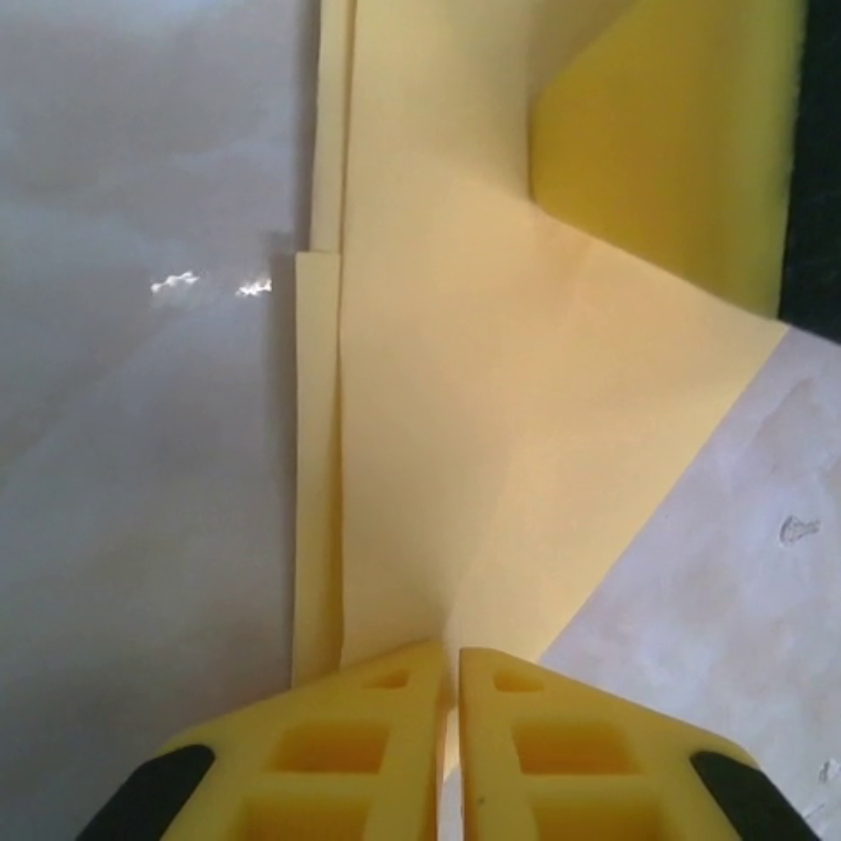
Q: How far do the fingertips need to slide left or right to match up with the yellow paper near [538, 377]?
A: Right: 1.2 cm.
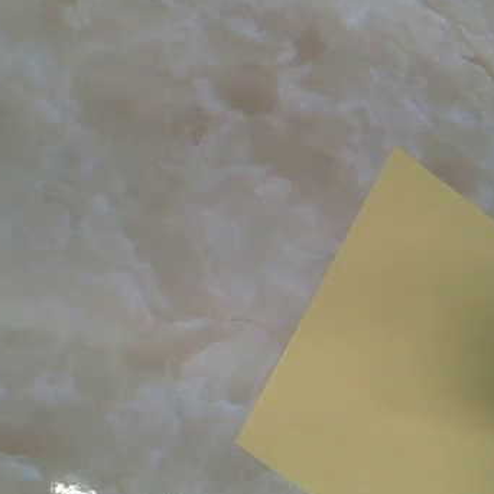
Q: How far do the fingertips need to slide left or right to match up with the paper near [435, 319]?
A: Right: 10.9 cm.
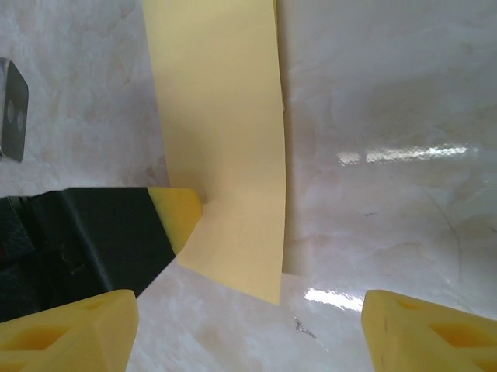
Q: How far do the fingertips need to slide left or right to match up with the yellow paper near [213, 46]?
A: Left: 1.9 cm.
